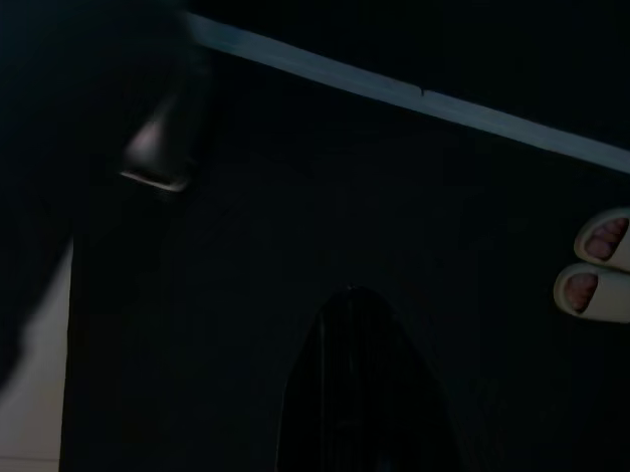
direct distance the surface at (602, 301)–the surface at (574, 318): 5.6 cm
est. distance the surface at (566, 289) to the surface at (611, 303): 8.1 cm
camera depth of the surface at (579, 246): 71.0 cm
